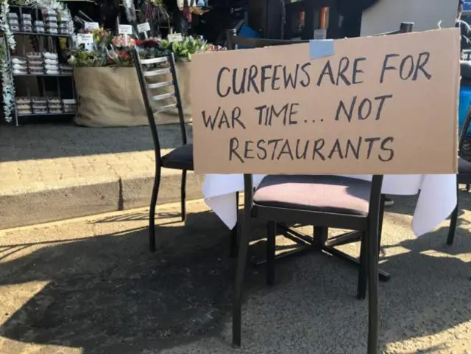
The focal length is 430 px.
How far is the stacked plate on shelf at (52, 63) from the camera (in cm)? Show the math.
Edge pixels: (50, 52), (52, 74)
Actual size ≈ 27.9 cm
Size in the image = √((52 - 50)² + (74 - 52)²) = 22 px
Distance from the camera = focal length × actual size / size in the image = 430 × 27.9 / 22 = 545.3 cm
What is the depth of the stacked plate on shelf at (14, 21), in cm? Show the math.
Edge pixels: (13, 12), (15, 31)
Actual size ≈ 23.0 cm
Size in the image = √((15 - 13)² + (31 - 12)²) = 19 px
Distance from the camera = focal length × actual size / size in the image = 430 × 23.0 / 19 = 520.5 cm
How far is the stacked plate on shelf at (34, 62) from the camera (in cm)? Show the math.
Edge pixels: (35, 52), (35, 74)
Actual size ≈ 27.4 cm
Size in the image = 74 - 52 = 22 px
Distance from the camera = focal length × actual size / size in the image = 430 × 27.4 / 22 = 535.5 cm
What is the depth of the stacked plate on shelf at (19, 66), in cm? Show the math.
Edge pixels: (19, 56), (19, 74)
Actual size ≈ 21.8 cm
Size in the image = 74 - 56 = 18 px
Distance from the camera = focal length × actual size / size in the image = 430 × 21.8 / 18 = 520.8 cm
